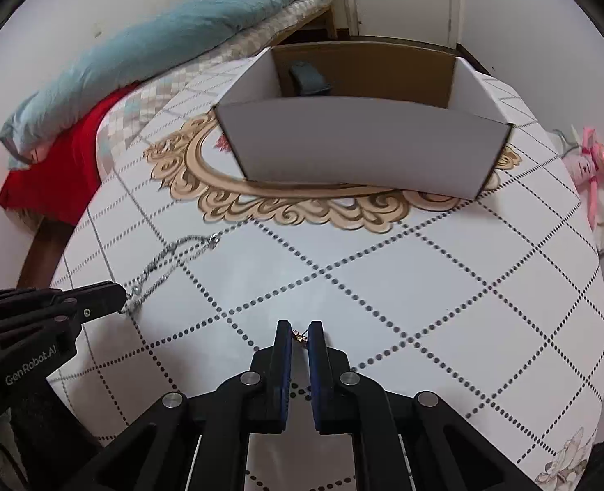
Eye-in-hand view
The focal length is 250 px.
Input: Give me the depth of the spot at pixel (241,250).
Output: 15.7 cm
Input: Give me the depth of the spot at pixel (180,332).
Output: 13.6 cm
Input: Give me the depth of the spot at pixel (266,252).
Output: 15.3 cm
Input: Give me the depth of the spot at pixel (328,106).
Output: 11.8 cm
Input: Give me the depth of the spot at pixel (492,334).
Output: 10.6 cm
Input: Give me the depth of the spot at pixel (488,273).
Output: 12.3 cm
